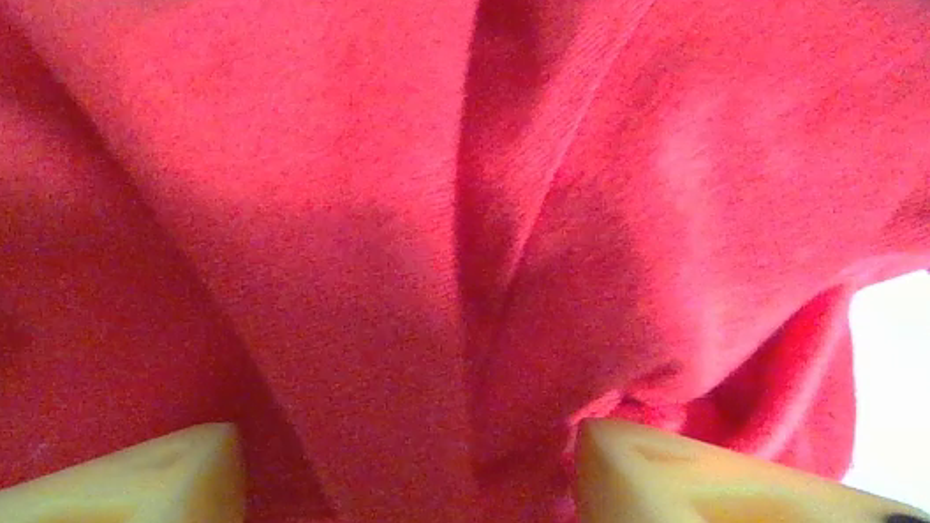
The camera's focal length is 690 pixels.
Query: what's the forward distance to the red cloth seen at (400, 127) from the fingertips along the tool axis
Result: 0.014 meters
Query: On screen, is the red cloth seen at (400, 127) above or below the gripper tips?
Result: above
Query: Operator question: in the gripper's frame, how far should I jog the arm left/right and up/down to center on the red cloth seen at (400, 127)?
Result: 0.001 meters to the left / 0.042 meters up
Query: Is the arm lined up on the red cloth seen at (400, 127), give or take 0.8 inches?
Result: no
